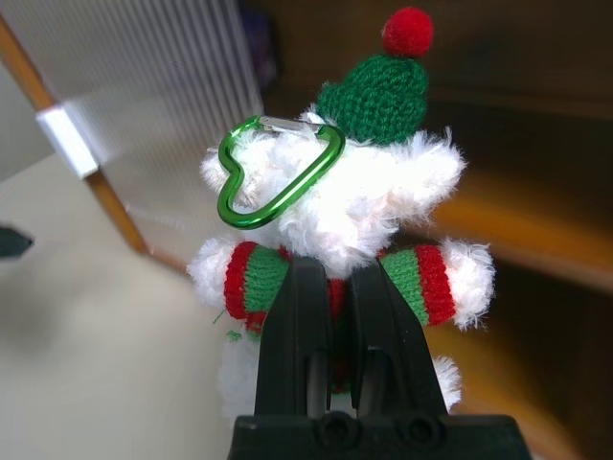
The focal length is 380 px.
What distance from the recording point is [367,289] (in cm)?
8.6

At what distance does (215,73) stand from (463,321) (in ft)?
0.518

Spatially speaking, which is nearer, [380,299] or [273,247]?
[380,299]

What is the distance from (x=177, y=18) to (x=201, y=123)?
5.8cm

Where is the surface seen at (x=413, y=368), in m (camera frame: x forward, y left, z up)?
(0.068, -0.020, -0.025)

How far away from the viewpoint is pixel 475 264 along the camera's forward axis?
0.098 metres

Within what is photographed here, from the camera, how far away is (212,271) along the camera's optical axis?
0.352 ft

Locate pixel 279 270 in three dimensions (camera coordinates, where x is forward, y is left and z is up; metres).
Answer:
(0.101, 0.006, -0.011)

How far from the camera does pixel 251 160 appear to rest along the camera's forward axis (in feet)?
0.371

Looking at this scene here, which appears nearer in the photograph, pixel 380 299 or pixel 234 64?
pixel 380 299

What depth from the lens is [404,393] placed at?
0.066 meters

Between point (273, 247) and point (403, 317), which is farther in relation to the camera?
point (273, 247)

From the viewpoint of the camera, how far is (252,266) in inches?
4.06

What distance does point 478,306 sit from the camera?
0.317 ft

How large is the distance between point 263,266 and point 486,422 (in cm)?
6.2

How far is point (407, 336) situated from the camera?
0.073 m

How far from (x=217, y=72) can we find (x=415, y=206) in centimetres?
13.0

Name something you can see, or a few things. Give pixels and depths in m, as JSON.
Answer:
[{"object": "green heart-shaped clip", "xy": [273, 172], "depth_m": 0.109}]
